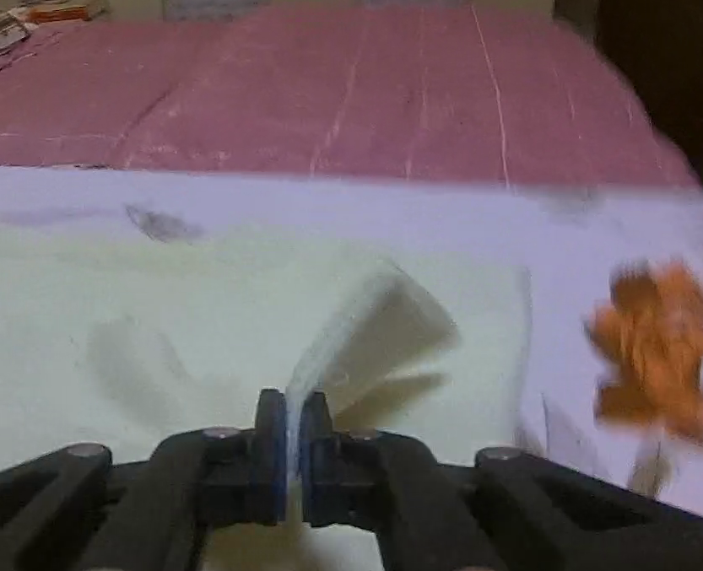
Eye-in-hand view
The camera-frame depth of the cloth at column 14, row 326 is 24 cm.
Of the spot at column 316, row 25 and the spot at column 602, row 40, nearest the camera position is the spot at column 316, row 25.
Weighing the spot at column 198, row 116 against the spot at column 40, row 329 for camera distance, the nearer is the spot at column 40, row 329.
